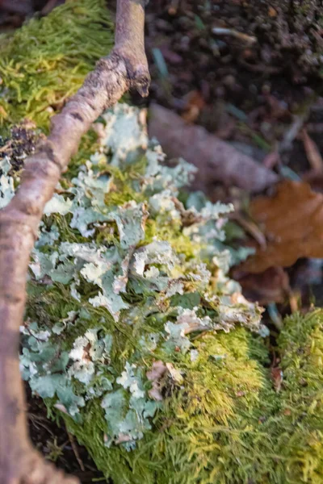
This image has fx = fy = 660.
excess range of the dry brown leaf at (264, 285) relative to the pale green lichen at (123, 286): 49 mm.
the small stick at (75, 450) distance from lens: 228 mm.
point (108, 173) observed depth: 251 mm.
proximity winner point (199, 15) vs point (112, 83): Point (112, 83).
distance camera to point (218, 100): 295 mm.
distance the dry brown leaf at (264, 285) to the small stick at (75, 450): 100 mm.
3D distance between point (112, 83) and the pale green lichen at (123, 286): 67 mm.
